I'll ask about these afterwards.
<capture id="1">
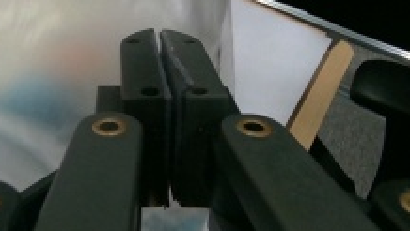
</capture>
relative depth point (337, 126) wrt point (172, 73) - 1.288 meters
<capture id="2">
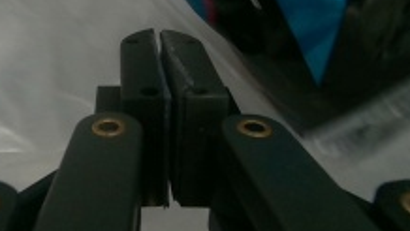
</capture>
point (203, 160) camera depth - 0.085 meters
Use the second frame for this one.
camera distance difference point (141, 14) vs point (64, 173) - 0.078 meters
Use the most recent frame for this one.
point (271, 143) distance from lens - 0.074 meters
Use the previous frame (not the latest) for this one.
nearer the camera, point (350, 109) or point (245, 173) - point (245, 173)
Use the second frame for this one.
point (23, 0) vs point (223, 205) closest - point (223, 205)
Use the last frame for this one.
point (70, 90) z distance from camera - 0.128 meters
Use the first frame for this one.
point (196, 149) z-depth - 0.089 meters
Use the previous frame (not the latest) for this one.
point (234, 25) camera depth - 0.603 meters
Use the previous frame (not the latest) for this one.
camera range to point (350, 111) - 1.444 meters
